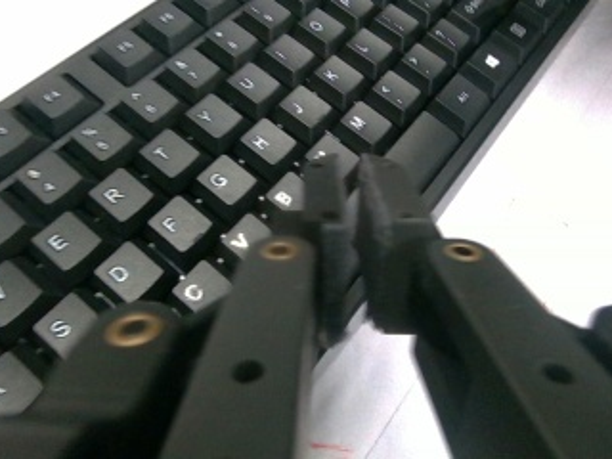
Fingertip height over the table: 1.4 in.
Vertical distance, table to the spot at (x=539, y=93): 0.0 in.
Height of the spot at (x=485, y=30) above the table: 0.7 in.
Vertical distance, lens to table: 5.2 in.
